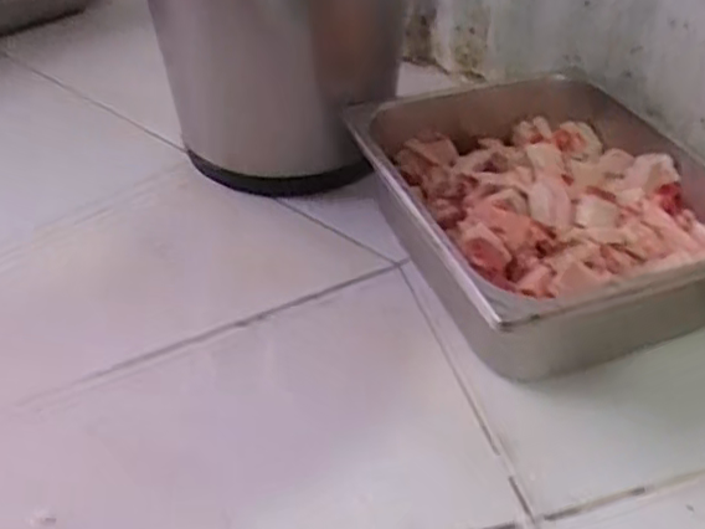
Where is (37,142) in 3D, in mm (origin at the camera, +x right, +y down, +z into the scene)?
(-363, -141, 903)

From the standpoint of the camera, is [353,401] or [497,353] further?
[353,401]

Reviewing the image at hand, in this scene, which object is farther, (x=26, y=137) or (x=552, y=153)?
(x=26, y=137)

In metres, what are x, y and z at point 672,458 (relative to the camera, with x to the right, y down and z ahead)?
(0.254, 0.155, 0.601)

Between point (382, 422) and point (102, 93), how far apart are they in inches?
19.93

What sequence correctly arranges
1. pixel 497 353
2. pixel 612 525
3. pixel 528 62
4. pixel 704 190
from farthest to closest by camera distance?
pixel 528 62, pixel 704 190, pixel 497 353, pixel 612 525

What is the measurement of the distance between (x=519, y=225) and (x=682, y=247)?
158 mm

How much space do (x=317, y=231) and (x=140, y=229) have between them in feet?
0.654

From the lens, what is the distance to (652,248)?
0.627m

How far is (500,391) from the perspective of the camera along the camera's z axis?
0.587 meters

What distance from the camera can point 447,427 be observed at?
695 mm

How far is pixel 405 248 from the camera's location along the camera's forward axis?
2.240 ft

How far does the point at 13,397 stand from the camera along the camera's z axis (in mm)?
599

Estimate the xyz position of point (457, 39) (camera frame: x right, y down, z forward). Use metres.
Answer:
(0.137, -0.293, 0.994)

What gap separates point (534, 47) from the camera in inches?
35.52

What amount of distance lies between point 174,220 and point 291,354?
23.5 cm

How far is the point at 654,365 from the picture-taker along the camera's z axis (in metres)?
0.586

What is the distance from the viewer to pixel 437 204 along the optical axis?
0.653 meters

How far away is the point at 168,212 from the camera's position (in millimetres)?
799

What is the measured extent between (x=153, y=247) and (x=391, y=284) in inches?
10.94

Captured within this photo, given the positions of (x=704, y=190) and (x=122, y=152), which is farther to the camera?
(x=122, y=152)

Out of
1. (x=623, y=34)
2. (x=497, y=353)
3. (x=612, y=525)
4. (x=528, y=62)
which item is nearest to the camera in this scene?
(x=612, y=525)

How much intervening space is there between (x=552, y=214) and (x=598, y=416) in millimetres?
165
